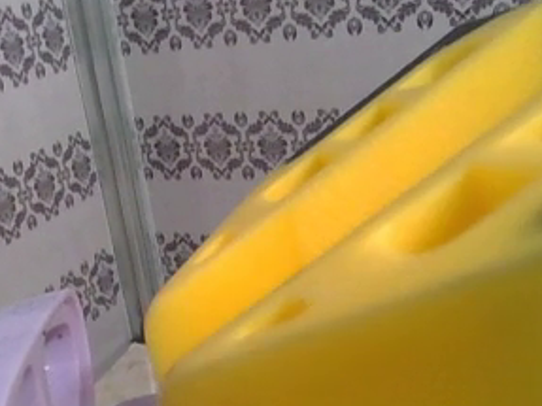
Between the spot at [51, 10] and the spot at [342, 195], the one lying at greater depth is the spot at [51, 10].
From the camera's viewpoint, the closer of the spot at [282, 242] and the spot at [263, 61] is the spot at [282, 242].
From the spot at [61, 204] to the spot at [99, 25] it is 184 mm.
Looking through the camera, the spot at [61, 204] is about 744 mm away.
Relative to the camera, the spot at [267, 34] sits at a depth of 705 mm.
